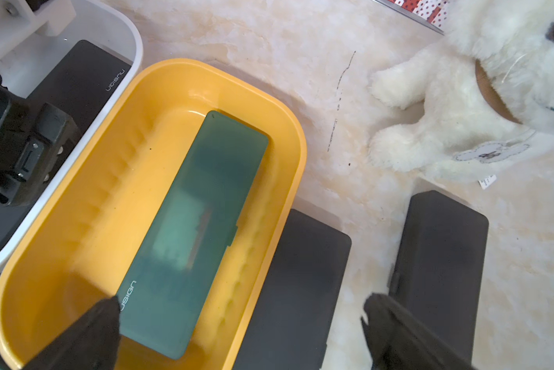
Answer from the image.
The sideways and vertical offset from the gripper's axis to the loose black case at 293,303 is 4.5cm right and 11.2cm down.
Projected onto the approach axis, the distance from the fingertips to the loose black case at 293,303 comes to 9.3cm.
